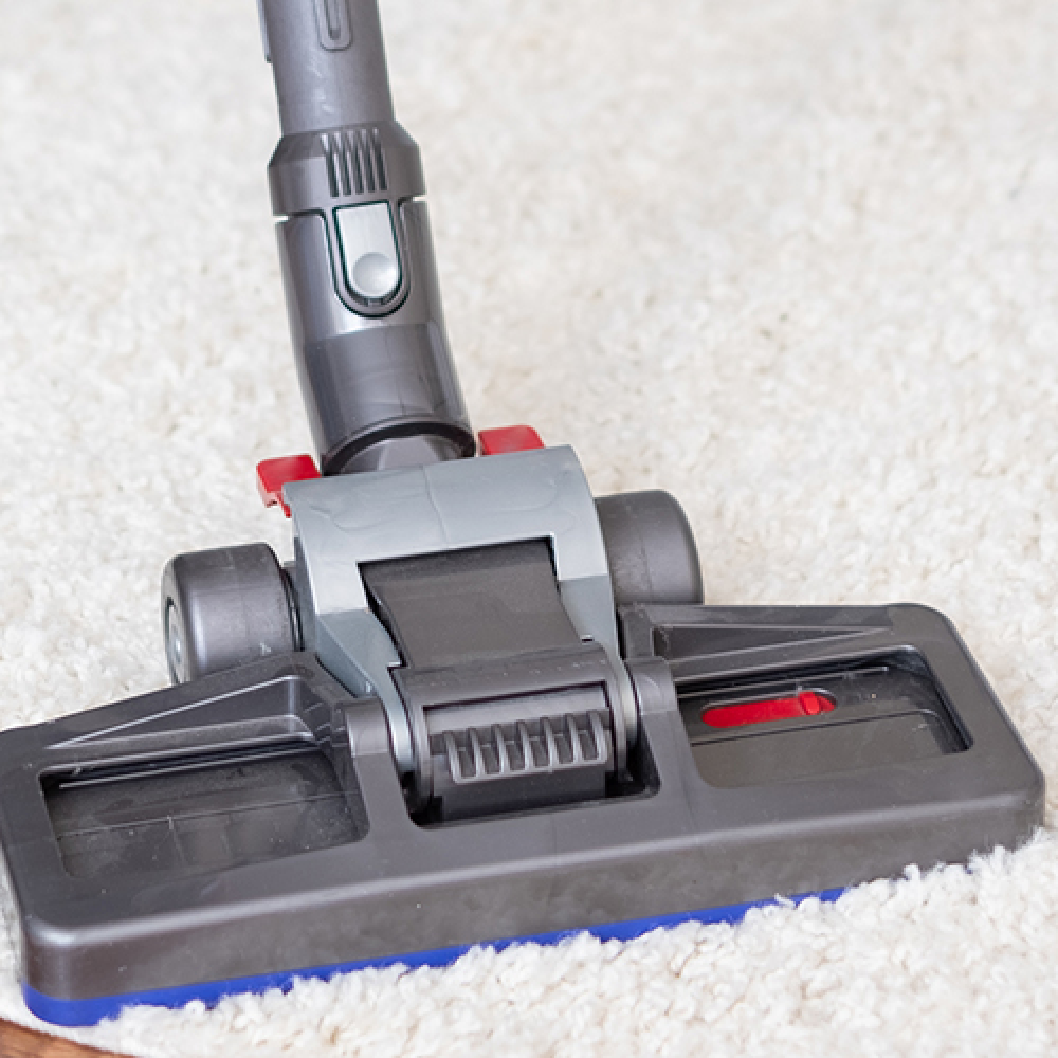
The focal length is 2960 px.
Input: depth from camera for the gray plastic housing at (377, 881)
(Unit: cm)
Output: 70.6 centimetres
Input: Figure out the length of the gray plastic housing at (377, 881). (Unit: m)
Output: 0.252 metres
